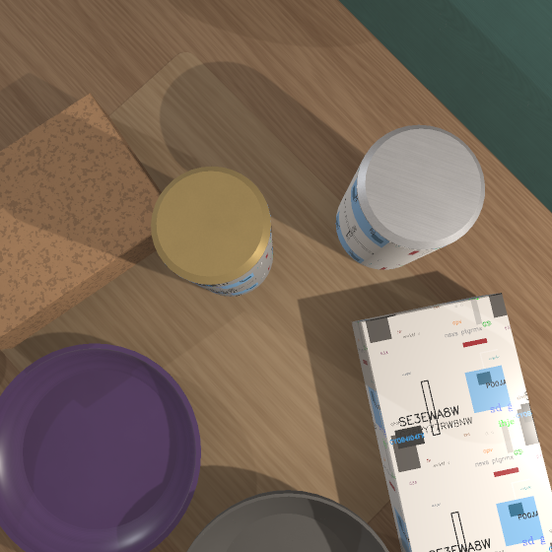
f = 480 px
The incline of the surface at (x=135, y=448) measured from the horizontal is 0 deg.
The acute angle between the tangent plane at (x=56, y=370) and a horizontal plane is 36 deg.
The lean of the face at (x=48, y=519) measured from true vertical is 61 deg.
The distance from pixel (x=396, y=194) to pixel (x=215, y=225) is 104 millimetres.
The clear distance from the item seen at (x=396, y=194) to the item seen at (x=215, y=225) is 52 millimetres.
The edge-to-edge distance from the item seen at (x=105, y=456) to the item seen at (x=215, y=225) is 65 millimetres.
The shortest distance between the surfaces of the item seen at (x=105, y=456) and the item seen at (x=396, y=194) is 161 millimetres.
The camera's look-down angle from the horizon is 84 deg.
